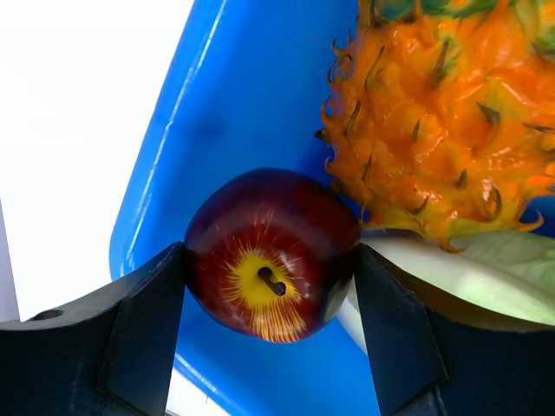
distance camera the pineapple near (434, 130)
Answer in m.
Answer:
0.11 m
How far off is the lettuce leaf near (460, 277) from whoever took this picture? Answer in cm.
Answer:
13 cm
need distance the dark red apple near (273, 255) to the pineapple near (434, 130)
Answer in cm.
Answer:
7 cm
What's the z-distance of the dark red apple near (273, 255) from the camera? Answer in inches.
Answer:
5 in
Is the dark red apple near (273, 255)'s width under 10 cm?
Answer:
yes
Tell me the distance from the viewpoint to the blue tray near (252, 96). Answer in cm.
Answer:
13 cm
